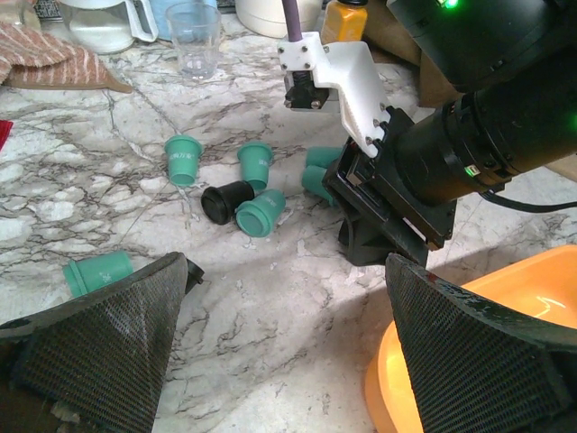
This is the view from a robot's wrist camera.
Q1. A graduated filter darkens the photo progressively toward its top edge. Which of the small orange-yellow bottle at column 345, row 22 or the black cap at column 219, row 202 gets darkened more?
A1. the small orange-yellow bottle

Q2. If a person looks straight into the lens, is the small orange-yellow bottle at column 345, row 22 on their right side relative to the black cap at column 219, row 202?
A2. no

Q3. With scissors working down from the picture's top, which of the small orange-yellow bottle at column 345, row 22 or the black cap at column 219, row 202 do they reach first?
A3. the small orange-yellow bottle

Q4. To slide the small orange-yellow bottle at column 345, row 22 toward the black cap at column 219, row 202, which way should I push it, right or left, from the camera's view?
A4. left

